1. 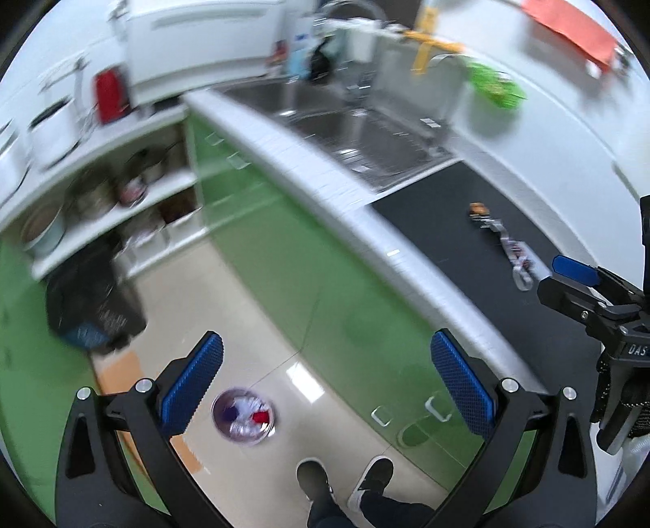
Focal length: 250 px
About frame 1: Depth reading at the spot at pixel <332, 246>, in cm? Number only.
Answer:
42.2
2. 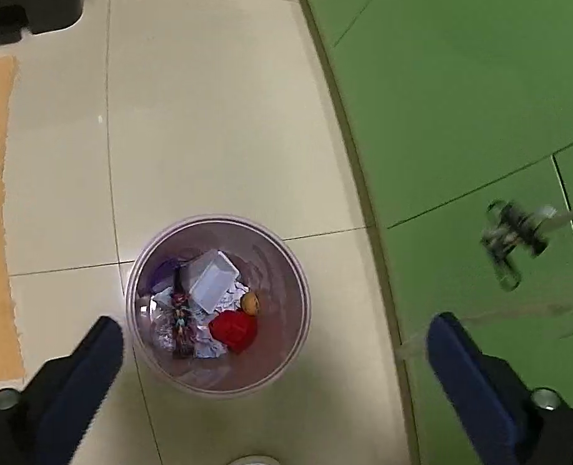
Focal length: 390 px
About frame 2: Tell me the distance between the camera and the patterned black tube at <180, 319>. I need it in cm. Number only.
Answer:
53.7
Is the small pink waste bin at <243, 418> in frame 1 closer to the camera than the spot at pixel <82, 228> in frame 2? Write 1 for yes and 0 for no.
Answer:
0
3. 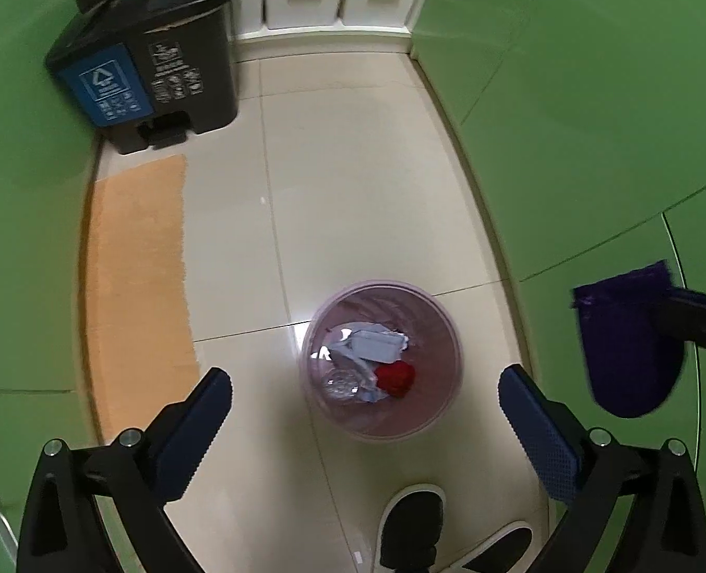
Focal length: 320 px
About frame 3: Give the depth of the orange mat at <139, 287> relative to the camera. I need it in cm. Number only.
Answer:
55.9
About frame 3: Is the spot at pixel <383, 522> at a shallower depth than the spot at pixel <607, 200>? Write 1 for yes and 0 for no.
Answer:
0
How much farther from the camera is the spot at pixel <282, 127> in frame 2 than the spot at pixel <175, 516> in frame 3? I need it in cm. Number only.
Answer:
27.8
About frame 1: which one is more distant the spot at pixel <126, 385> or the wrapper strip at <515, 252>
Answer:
spot at pixel <126, 385>
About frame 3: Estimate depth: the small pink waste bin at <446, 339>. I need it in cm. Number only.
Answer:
42.1
